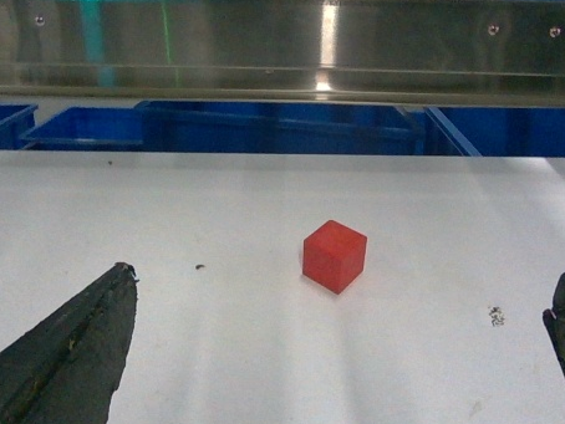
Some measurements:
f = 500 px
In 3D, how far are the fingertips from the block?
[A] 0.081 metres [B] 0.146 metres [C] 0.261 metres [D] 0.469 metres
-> [C]
